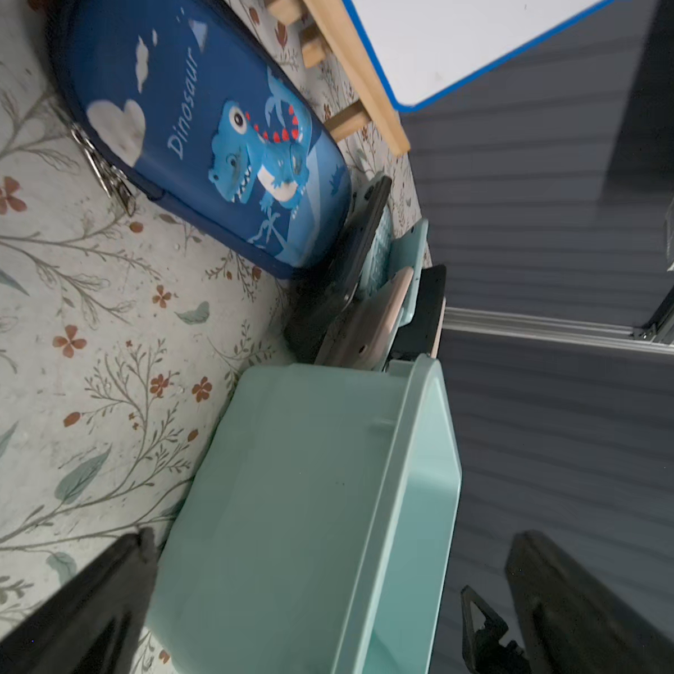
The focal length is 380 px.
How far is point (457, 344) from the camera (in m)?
0.97
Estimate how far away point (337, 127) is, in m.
0.29
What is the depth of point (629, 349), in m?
0.82
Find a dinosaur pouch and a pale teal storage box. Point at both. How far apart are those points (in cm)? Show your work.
Dinosaur pouch: at (194, 122), depth ≈ 18.6 cm
Pale teal storage box: at (302, 565), depth ≈ 19.0 cm
Difference in the image plane ≈ 21.2 cm
Depth difference = 19.0 - 18.6 = 0.4 cm
Distance = √(difference in the image plane² + depth difference²) = √(21.2² + 0.4²) = 21.2 cm
